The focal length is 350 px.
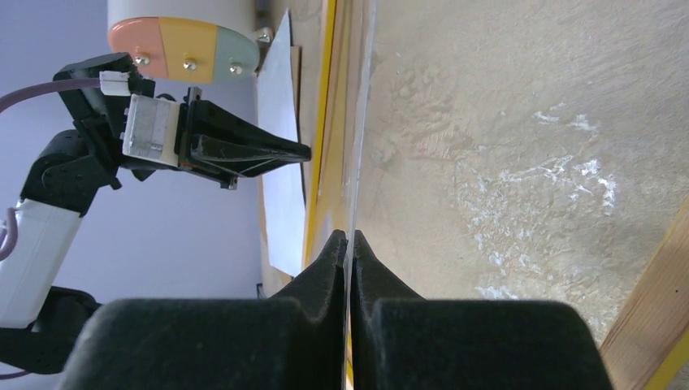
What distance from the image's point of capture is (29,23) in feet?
2.216

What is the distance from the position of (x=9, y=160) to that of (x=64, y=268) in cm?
24.3

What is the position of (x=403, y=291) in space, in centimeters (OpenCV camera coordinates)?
(1.2, 2.1, 8.3)

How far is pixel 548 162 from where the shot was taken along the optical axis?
0.153 m

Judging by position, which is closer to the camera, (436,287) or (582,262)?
(582,262)

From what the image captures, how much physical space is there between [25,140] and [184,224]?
13.36 inches

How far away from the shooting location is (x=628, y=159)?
124 millimetres

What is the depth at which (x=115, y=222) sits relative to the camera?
78.3 centimetres

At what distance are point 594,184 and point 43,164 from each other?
44.7 centimetres

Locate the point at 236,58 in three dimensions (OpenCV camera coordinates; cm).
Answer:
(-20.4, -25.4, 62.7)

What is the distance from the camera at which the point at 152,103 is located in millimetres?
281

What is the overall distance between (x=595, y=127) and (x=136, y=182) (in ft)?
2.859

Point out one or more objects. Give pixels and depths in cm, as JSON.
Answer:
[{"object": "drawer box", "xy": [187, 49], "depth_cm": 57.6}]

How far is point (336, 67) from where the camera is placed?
0.353m

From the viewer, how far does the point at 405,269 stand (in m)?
0.266

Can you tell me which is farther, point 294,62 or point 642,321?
point 294,62

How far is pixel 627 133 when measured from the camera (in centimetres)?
12.4
